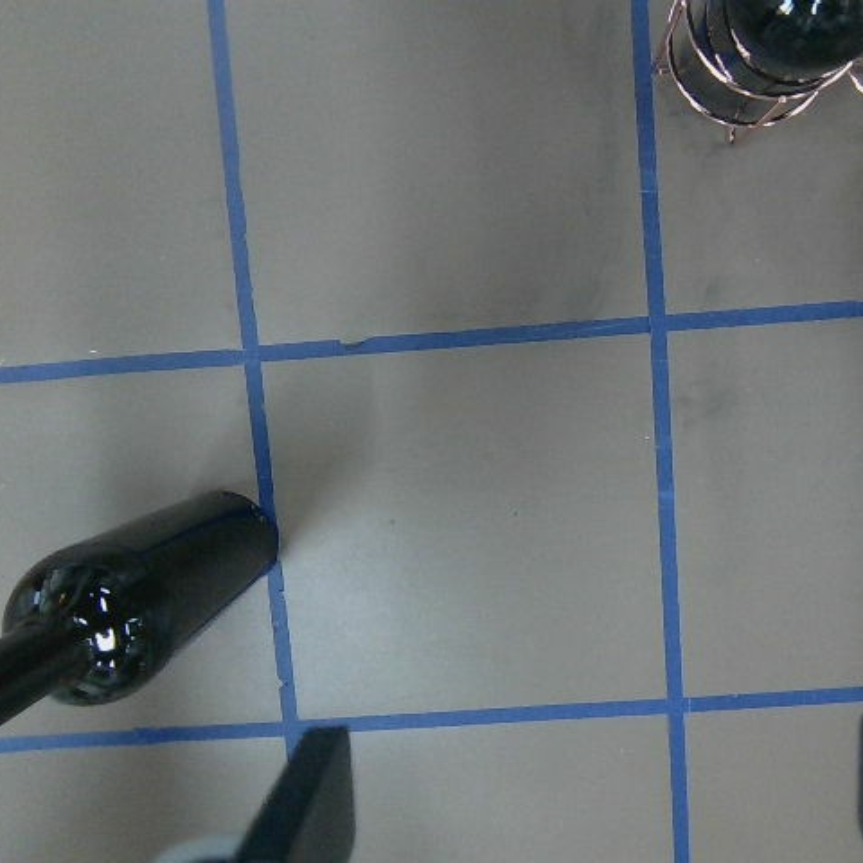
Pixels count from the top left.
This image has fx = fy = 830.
**Question:** Compared with the jaws, is the bottle at (105, 610) on the left or the right?
A: right
B: left
**Answer:** B

**Question:** Distance the end effector must still advance to draw even with the bottle at (105, 610)?
A: 19 cm
B: 27 cm
C: 39 cm
D: 55 cm
**Answer:** A

